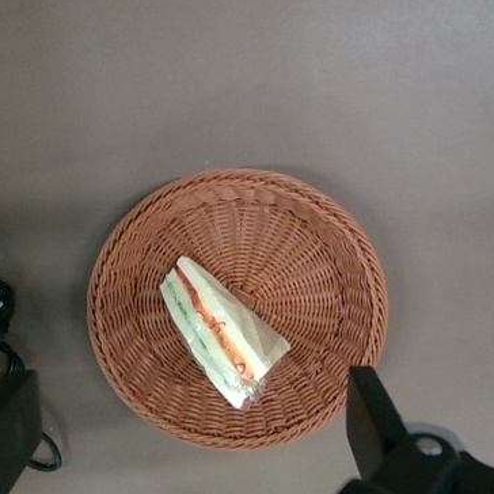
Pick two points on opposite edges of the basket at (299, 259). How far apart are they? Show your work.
Physical size: about 29.0 cm
Opposite edges: (151, 423), (321, 192)
Size in pixels = sqrt((321 - 151)^2 + (423 - 192)^2) = 287 px
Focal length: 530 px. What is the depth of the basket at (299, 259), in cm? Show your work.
Depth = focal length * physical size / size in pixels = 530 * 29.0 / 287 = 53.6 cm
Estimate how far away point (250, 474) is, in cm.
61.0
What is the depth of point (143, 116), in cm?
52.7
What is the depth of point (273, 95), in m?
0.53
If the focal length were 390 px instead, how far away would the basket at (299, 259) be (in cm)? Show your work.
Depth = focal length * physical size / size in pixels = 390 * 29.0 / 287 = 39.4 cm
